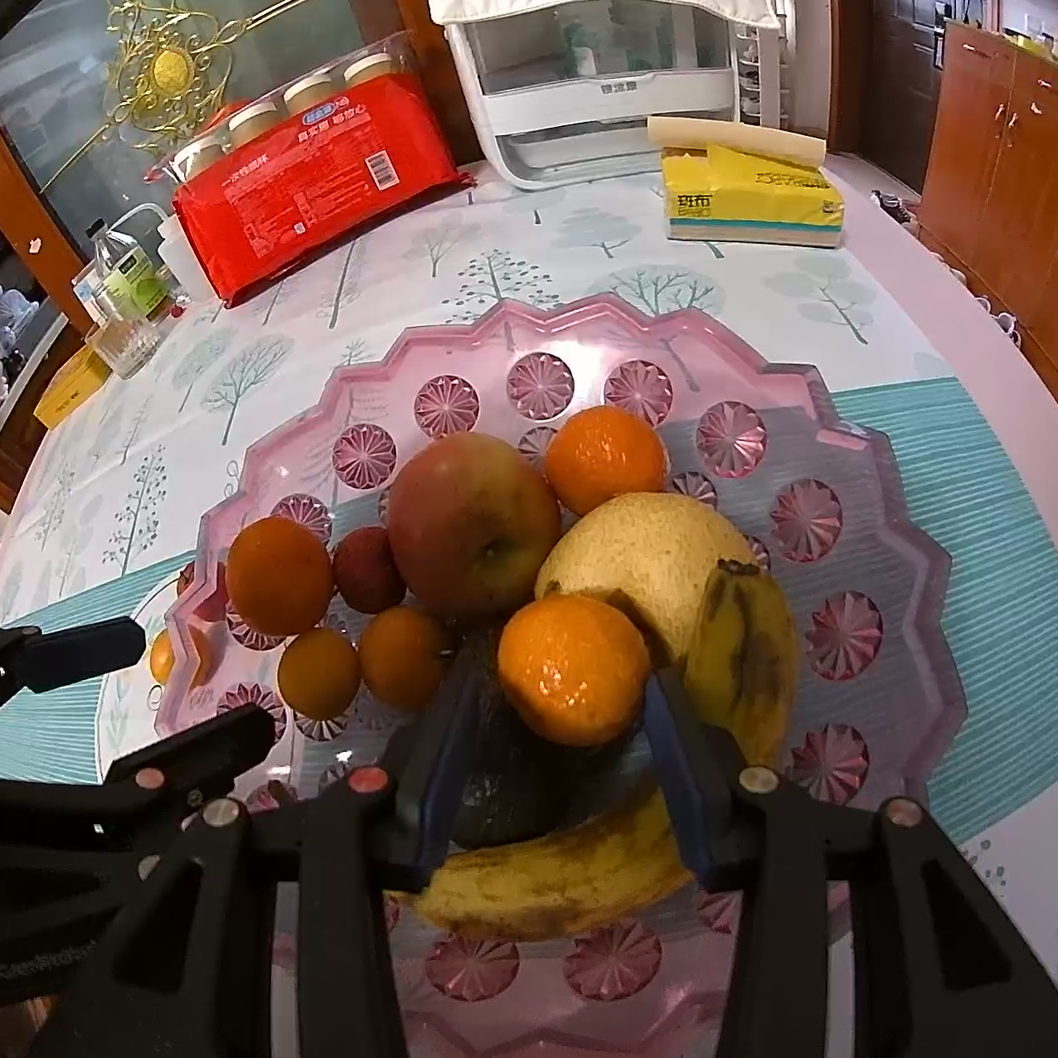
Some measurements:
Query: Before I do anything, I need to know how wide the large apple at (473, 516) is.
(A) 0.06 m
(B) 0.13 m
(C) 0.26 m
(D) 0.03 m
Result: A
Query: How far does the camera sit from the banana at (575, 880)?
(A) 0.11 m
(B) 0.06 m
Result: A
